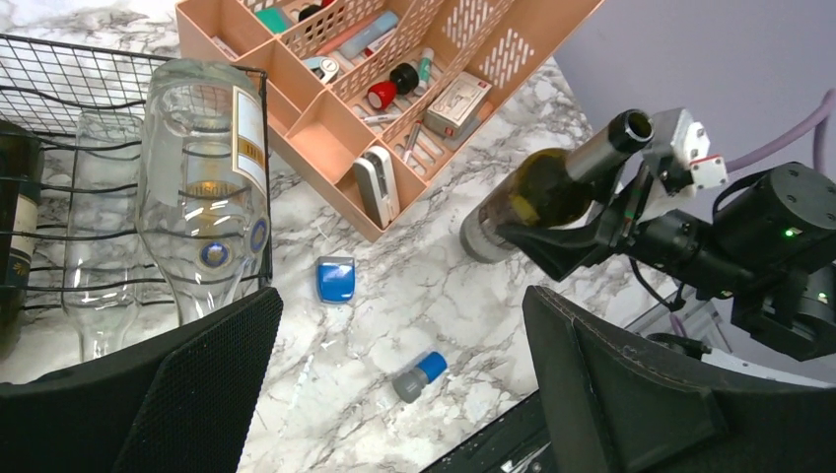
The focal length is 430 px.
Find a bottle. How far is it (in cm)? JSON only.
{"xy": [541, 197], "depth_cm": 36.8}
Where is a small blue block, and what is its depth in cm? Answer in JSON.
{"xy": [335, 266], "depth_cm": 49.3}
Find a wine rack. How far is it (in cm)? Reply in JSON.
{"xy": [62, 79], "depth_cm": 45.7}
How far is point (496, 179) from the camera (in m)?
0.670
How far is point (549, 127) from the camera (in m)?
0.760
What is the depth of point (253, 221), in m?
0.315
